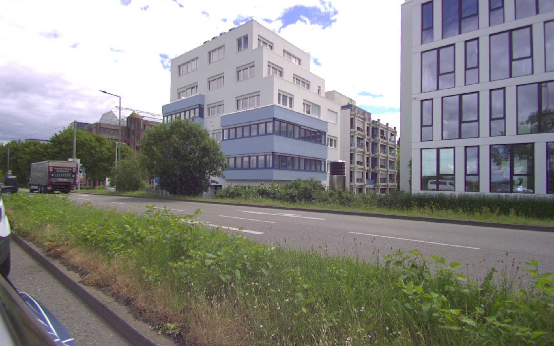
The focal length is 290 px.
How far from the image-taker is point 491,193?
18255mm

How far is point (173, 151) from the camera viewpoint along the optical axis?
21.1 metres

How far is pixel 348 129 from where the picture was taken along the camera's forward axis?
58372 mm

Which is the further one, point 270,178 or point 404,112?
point 270,178

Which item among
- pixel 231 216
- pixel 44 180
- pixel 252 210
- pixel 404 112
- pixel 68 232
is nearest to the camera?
pixel 68 232

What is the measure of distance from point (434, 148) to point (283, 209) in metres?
13.2

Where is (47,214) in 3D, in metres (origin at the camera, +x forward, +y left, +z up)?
(7.86, 6.15, -1.13)

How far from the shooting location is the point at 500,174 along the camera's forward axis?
18.1 metres

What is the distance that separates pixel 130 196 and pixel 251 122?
49.1 ft

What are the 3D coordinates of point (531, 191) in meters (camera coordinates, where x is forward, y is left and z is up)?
(17.19, -15.42, -1.13)

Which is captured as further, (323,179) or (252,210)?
(323,179)

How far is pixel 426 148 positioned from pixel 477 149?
122 inches

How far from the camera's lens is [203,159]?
2198cm

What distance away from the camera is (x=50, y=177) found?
28923 millimetres

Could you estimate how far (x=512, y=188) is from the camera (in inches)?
697

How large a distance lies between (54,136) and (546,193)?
88499 mm

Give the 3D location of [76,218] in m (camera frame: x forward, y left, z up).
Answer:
(7.25, 4.95, -1.15)

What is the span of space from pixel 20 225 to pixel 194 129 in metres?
14.6

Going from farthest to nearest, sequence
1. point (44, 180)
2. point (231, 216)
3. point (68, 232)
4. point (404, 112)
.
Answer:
point (44, 180) > point (404, 112) > point (231, 216) > point (68, 232)

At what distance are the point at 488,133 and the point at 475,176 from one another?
278 cm

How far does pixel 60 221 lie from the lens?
7.21 metres

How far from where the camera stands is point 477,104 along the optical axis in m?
18.8

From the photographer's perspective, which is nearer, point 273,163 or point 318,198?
point 318,198
